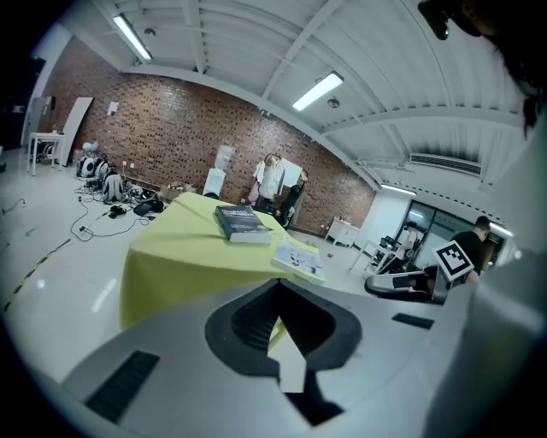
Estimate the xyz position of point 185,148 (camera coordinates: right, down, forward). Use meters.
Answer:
(-1.801, -1.416, 2.132)

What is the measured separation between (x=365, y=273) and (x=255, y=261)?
3320mm

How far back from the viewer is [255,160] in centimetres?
269.3

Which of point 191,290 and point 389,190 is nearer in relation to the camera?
point 191,290

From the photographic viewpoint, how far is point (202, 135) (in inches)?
84.96

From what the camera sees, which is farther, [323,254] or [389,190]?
[389,190]

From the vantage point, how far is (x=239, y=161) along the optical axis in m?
2.595

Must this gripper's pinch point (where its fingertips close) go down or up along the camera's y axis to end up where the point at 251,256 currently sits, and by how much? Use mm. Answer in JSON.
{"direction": "down", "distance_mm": 66}

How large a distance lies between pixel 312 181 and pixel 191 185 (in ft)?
9.692

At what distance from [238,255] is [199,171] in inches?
106.97

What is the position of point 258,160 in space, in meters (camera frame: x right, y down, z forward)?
(-0.357, -1.285, 2.721)

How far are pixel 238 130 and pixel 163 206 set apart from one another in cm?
206.0

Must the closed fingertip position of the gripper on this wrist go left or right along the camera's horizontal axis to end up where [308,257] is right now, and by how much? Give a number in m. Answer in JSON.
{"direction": "right", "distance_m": 0.128}

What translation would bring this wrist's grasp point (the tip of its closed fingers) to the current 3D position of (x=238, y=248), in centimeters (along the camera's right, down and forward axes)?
(-12.2, 4.5, 28.9)

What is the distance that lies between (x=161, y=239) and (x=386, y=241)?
4.705 meters

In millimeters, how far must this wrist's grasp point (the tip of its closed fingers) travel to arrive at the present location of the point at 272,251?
370

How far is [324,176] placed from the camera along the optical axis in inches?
134.65

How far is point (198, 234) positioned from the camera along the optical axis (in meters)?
0.368

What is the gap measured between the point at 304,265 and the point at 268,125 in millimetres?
3067

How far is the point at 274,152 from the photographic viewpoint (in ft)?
9.103

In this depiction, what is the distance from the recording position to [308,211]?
361.6 cm

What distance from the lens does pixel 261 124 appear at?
8.063 ft

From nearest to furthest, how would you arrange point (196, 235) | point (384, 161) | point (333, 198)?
point (196, 235), point (384, 161), point (333, 198)

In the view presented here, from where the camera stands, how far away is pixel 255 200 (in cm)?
264.8

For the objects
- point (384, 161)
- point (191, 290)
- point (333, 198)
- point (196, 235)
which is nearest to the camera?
point (191, 290)

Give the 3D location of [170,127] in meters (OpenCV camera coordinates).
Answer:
(-2.103, -1.842, 1.855)

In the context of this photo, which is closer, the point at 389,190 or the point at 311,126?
the point at 311,126
